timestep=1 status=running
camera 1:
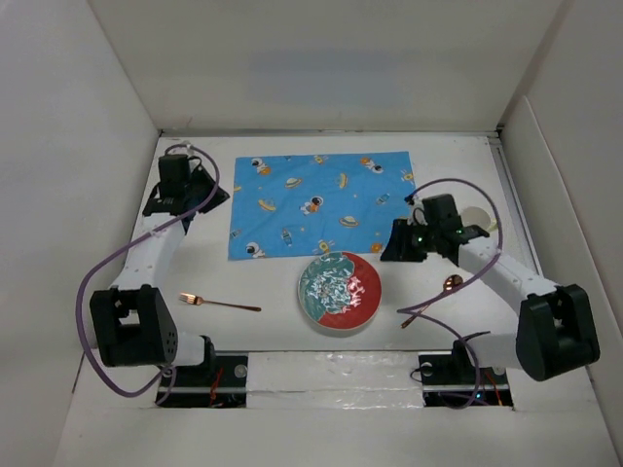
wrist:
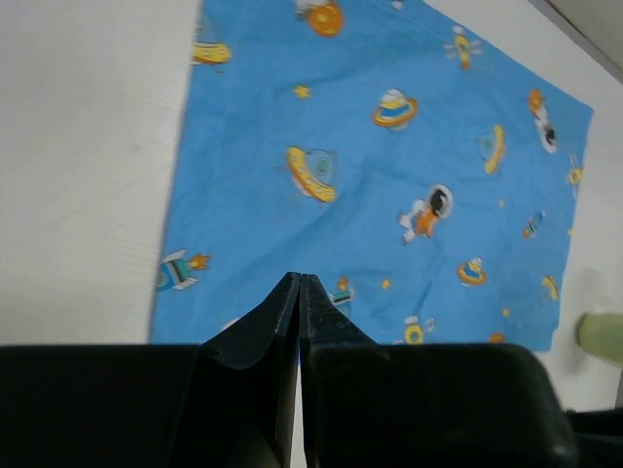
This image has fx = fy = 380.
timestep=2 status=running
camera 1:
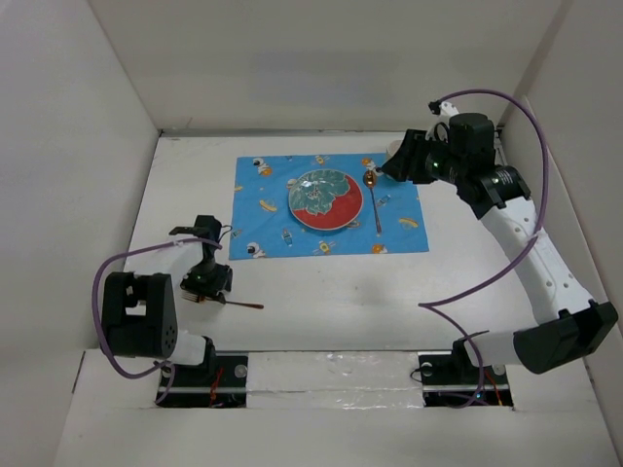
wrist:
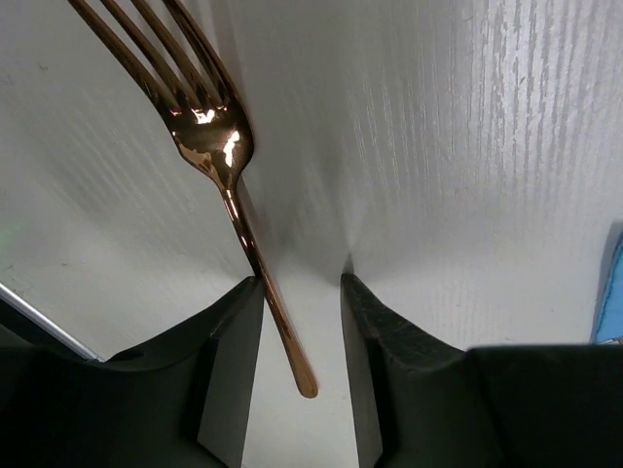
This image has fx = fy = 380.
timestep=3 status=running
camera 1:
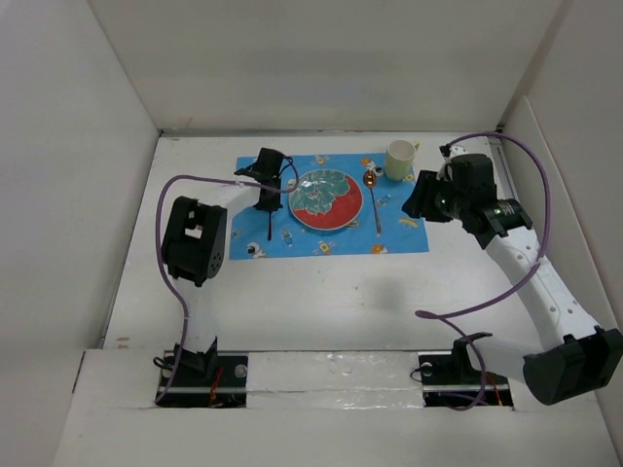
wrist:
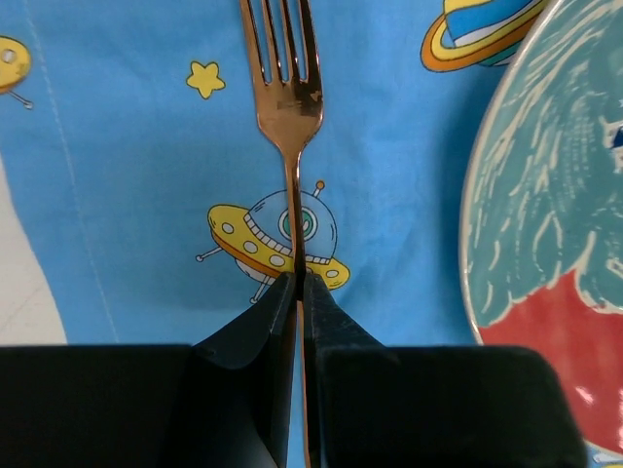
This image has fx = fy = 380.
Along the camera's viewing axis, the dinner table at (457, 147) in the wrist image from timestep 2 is 0.103 meters out.
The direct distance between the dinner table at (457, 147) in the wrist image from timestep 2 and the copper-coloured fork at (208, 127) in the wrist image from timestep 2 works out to 0.068 meters.
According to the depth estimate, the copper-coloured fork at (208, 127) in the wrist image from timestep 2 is 0.103 meters from the camera.
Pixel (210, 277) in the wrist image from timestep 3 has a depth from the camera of 0.155 meters.
